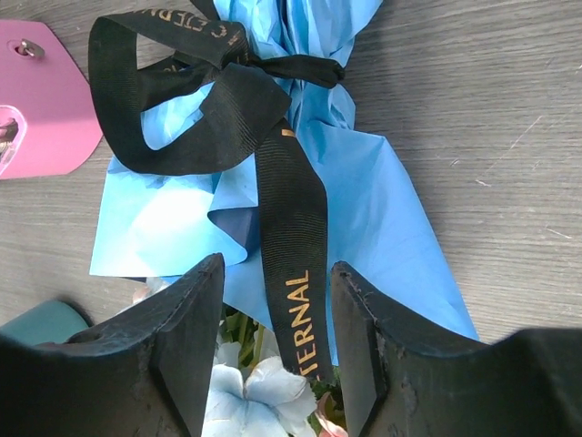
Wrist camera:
For the blue paper wrap near <159, 234> and the pink case near <1, 86>, the object closer to the fingertips of the gripper is the blue paper wrap.
Along the image's vertical axis, the black ribbon near <242, 127> is displaced from the blue paper wrap near <159, 234> in this direction: up.
direction to move the pink case near <1, 86> to reach the black ribbon near <242, 127>, left or right: right
Pushing the pink case near <1, 86> to the black ribbon near <242, 127> moves it, in depth from the camera, closer
